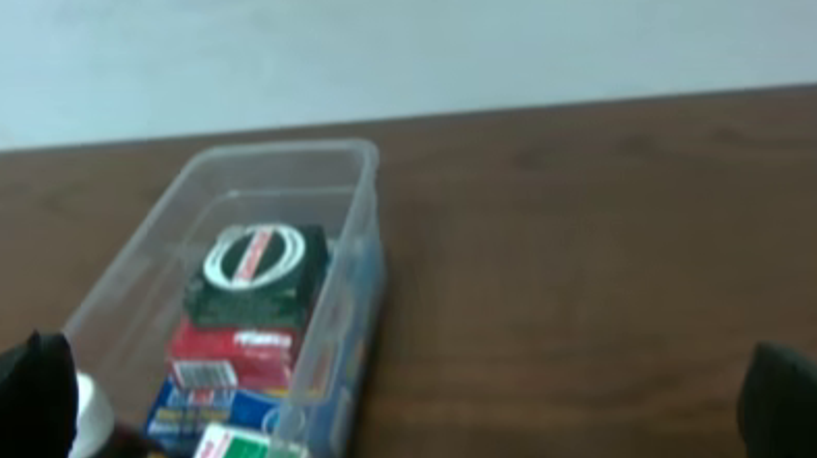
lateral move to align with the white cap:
Left: 4.9 inches.
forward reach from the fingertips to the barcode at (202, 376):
7.7 inches.
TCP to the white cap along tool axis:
5.0 inches.
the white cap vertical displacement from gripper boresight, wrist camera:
Down: 5.1 inches.
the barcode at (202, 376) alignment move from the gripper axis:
Left: 4.2 inches, down: 7.2 inches.
